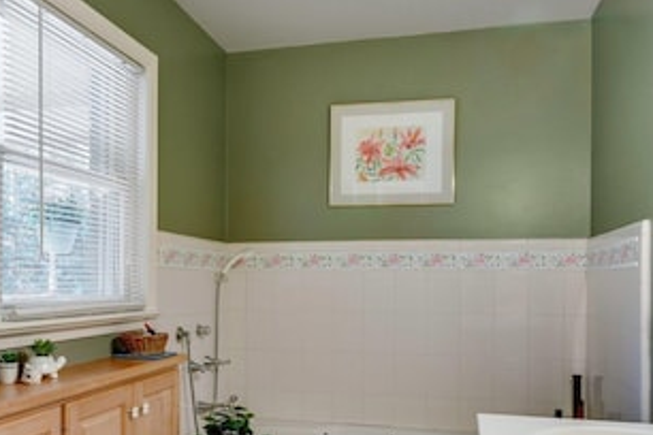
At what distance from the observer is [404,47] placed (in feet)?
11.5

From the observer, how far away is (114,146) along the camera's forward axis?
7.82 ft

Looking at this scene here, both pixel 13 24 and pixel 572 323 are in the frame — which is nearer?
pixel 13 24

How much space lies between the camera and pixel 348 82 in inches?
140

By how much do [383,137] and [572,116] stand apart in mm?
950

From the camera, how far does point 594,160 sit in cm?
321

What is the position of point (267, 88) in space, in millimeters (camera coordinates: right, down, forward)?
(-349, -723, 3623)

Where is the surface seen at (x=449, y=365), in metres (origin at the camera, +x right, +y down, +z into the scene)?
(0.64, 0.79, 3.27)

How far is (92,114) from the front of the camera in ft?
7.38

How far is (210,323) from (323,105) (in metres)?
1.36

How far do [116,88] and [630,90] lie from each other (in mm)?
2019

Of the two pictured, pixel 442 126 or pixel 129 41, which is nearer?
pixel 129 41

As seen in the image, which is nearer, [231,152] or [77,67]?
[77,67]

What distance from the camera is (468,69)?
3428 mm

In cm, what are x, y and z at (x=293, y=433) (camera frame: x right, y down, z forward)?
(-19, 119, 330)

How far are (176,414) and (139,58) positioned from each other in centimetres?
144

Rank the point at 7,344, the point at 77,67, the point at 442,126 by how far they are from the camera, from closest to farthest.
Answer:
the point at 7,344 → the point at 77,67 → the point at 442,126

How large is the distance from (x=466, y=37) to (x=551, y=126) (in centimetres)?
65

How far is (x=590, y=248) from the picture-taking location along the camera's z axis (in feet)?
10.4

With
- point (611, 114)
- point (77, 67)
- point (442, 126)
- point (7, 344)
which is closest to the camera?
point (7, 344)

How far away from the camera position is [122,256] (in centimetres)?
242

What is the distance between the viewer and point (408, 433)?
3.22 metres

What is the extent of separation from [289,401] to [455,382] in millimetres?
910
